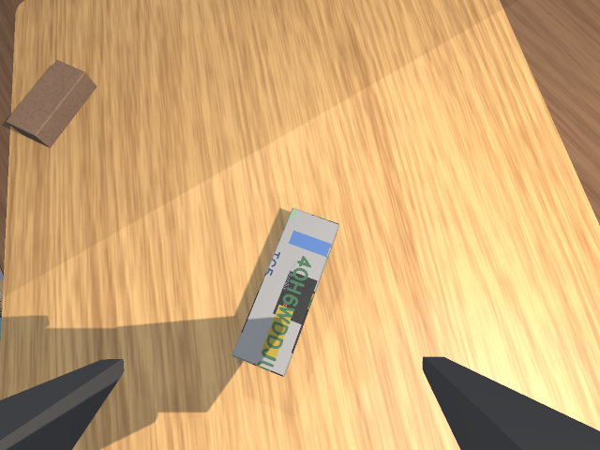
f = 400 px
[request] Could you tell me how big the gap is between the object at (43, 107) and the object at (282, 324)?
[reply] 18.9 cm
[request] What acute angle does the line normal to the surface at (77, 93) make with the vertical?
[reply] 89°
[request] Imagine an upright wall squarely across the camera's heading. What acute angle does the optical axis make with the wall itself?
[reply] 18°
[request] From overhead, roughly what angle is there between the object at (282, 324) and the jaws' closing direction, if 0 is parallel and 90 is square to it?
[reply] 69°
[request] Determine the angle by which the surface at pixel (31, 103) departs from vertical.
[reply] 90°
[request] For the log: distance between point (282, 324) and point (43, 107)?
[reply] 23.5 cm
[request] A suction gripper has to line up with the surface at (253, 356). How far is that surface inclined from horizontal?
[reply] 1°
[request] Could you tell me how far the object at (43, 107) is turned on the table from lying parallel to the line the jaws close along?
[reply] 63°
